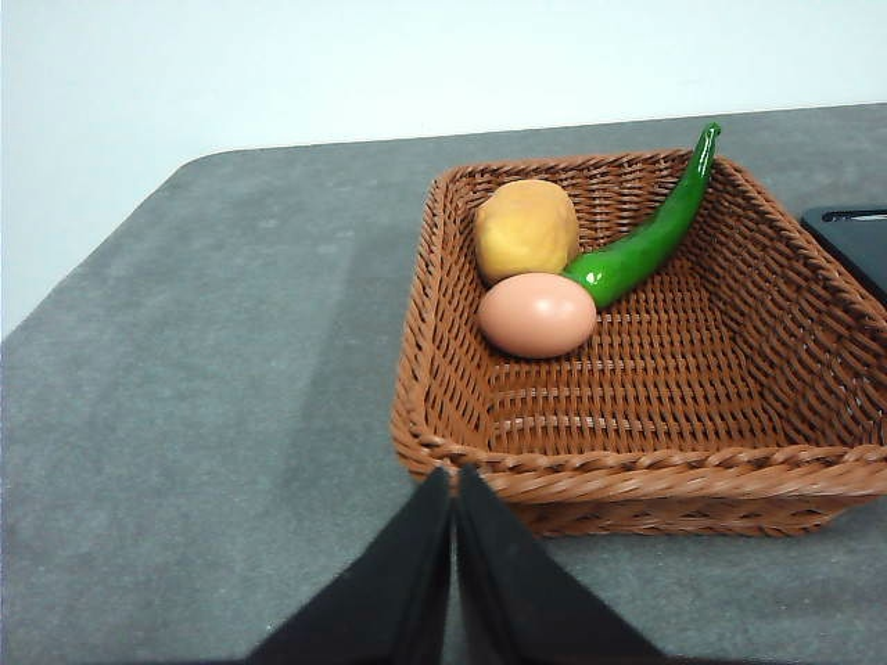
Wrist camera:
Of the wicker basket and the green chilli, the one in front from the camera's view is the wicker basket.
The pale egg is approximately 5.9 cm in width.
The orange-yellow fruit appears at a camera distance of 34.6 cm.
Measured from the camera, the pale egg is 30.5 cm away.
